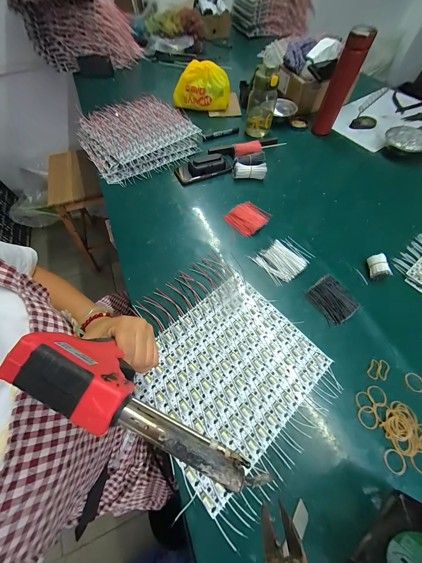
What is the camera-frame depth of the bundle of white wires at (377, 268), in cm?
42.0
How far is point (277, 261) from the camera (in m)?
0.43
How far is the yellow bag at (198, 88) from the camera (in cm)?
71.5
